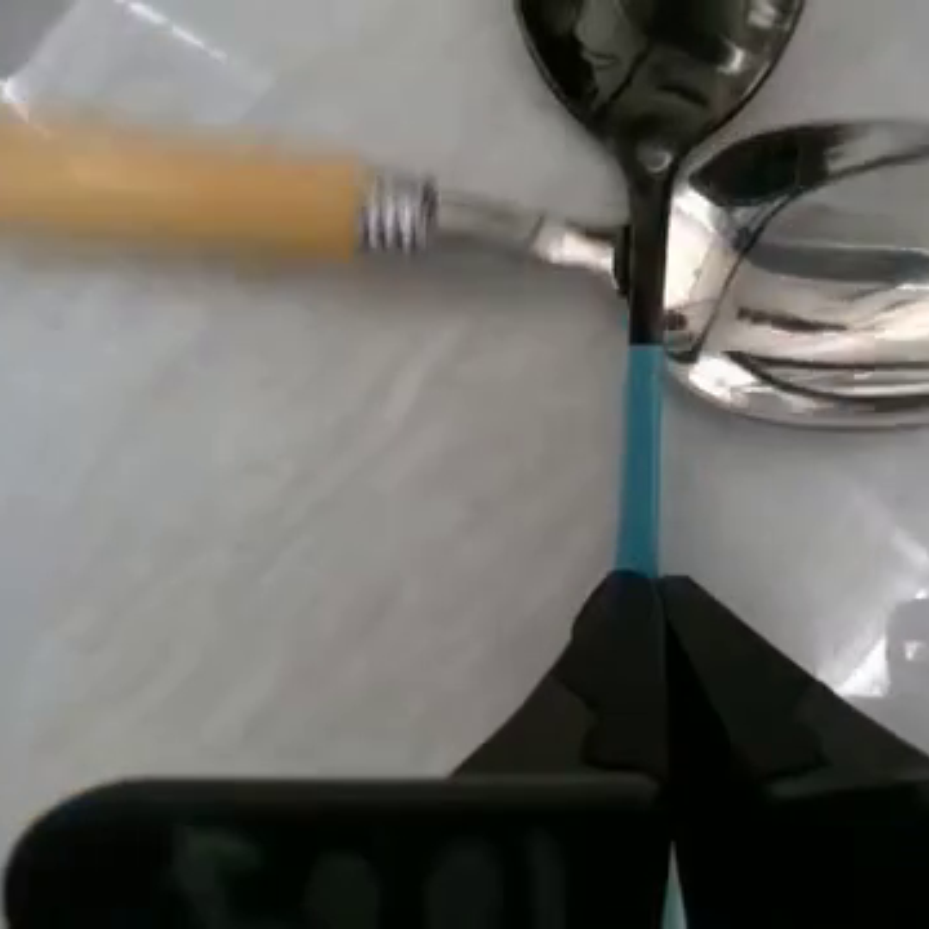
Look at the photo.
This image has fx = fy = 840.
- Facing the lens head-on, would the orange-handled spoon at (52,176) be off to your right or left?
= right
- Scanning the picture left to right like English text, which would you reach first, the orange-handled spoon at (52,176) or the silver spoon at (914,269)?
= the orange-handled spoon
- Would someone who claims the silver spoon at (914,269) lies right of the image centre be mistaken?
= no
